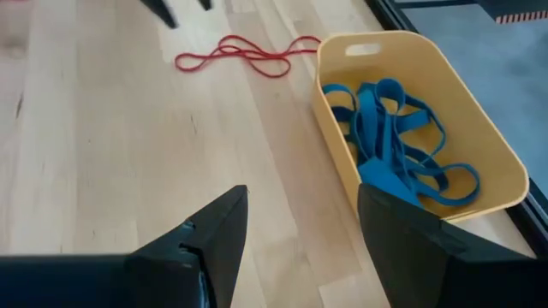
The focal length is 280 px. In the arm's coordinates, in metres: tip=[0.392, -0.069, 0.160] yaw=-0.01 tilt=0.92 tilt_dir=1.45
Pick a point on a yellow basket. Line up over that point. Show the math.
Yellow basket: pixel (400, 56)
Where the gripper would land: (259, 268)
Offset right in the image ~ 0.151 m
Offset up in the image ~ 0.224 m
Image right, in the arm's axes = (cos(yaw), sin(yaw)) = (cos(-0.01), sin(-0.01)) = (1.000, -0.010)
Image up, in the arm's axes = (-sin(yaw), cos(yaw)) = (0.010, 1.000)
Move = offset right * image right + offset up * image up = 0.151 * (1.000, -0.010) + 0.224 * (0.010, 1.000) = (0.153, 0.222) m
New position = tip + move = (0.392, -0.069) + (0.153, 0.222) = (0.545, 0.153) m
Distance to move = sqrt(0.153**2 + 0.222**2) = 0.270 m
Lined up already (within 0.02 m)? 0.270 >= 0.02, so no
